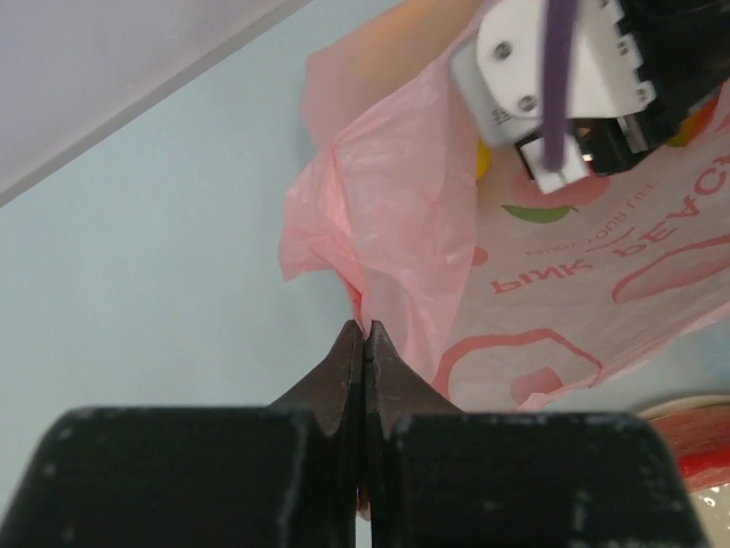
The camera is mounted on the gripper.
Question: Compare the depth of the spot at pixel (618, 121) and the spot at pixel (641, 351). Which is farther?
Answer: The spot at pixel (641, 351).

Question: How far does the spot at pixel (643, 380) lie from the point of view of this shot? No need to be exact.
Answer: 31 cm.

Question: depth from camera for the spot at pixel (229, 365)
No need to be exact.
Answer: 39 cm.

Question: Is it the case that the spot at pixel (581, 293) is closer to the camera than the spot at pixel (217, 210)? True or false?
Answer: True.

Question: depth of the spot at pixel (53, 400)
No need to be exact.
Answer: 44 cm.

